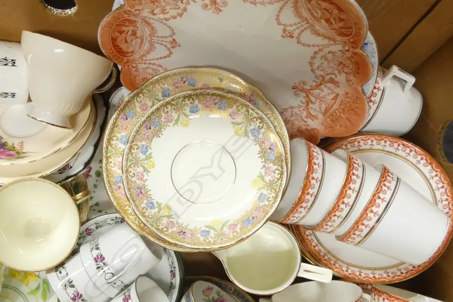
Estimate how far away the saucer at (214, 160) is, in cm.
43.7
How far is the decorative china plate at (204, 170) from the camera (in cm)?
43.7
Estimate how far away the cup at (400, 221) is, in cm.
44.3
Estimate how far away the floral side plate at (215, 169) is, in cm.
43.7
